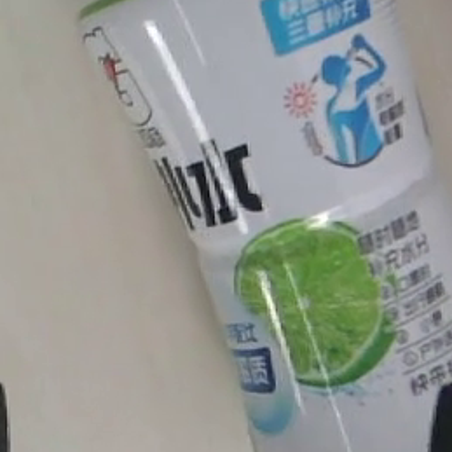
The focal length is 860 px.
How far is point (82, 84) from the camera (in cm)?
22.2
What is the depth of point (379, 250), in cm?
17.5
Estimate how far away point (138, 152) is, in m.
0.228
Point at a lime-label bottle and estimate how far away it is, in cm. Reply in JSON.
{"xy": [308, 257], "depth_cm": 17.5}
